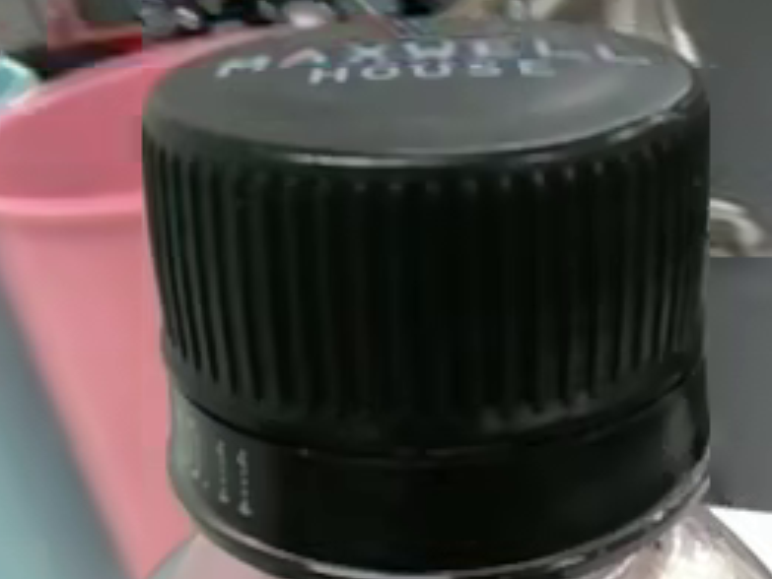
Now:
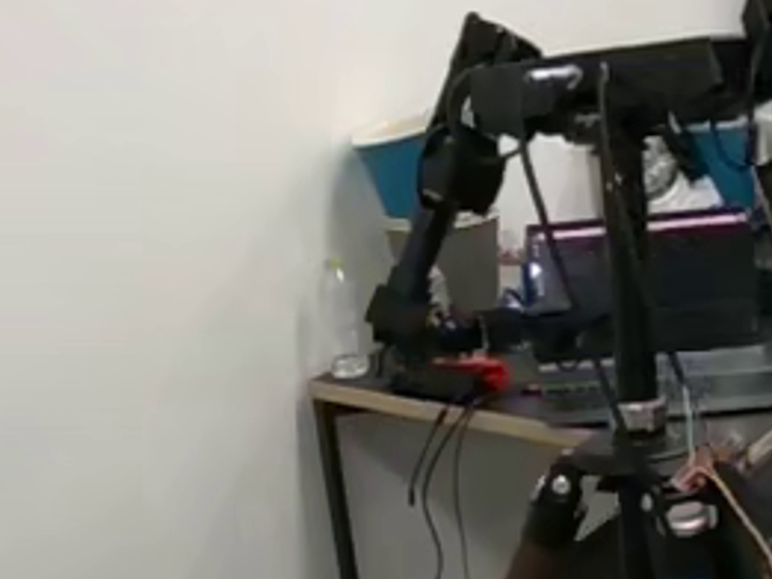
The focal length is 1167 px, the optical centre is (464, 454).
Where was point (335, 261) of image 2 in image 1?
out of view
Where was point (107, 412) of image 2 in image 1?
out of view
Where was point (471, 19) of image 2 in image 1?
out of view
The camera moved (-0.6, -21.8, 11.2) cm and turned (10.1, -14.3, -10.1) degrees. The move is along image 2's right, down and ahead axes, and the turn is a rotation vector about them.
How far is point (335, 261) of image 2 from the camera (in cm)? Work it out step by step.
Same point in image 1: out of view, so can't triangulate
Depth by eye ≈ 200.1 cm
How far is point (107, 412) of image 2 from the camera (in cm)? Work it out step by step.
Same point in image 1: out of view, so can't triangulate
Depth by eye ≈ 170.3 cm
